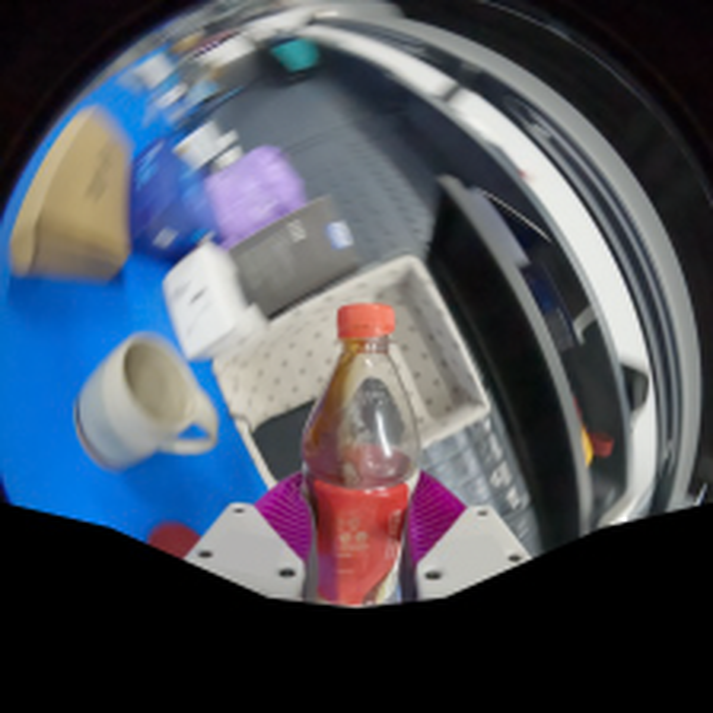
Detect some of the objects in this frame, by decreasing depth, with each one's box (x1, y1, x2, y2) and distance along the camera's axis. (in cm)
dark gray box: [229, 197, 360, 318], 42.2 cm
black monitor: [427, 178, 592, 551], 41.7 cm
purple package: [207, 146, 306, 248], 41.2 cm
white box: [162, 242, 267, 360], 33.2 cm
red round object: [146, 522, 201, 557], 16.6 cm
red round object: [337, 302, 395, 341], 10.7 cm

